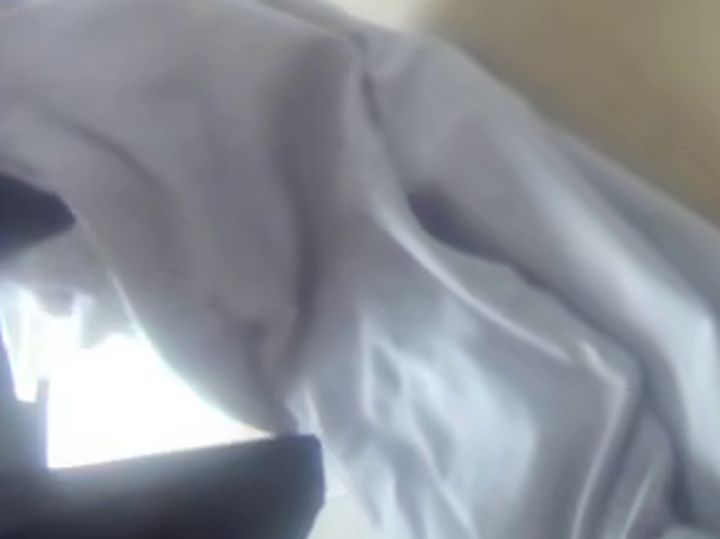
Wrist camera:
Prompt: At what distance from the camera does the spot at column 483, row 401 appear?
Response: ~21.2 cm

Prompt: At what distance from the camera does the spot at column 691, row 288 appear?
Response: ~18.1 cm

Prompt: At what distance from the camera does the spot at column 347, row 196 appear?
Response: ~26.5 cm

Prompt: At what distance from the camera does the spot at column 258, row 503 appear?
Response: ~9.5 cm

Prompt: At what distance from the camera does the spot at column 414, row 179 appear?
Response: ~23.8 cm

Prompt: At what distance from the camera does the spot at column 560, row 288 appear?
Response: ~20.6 cm

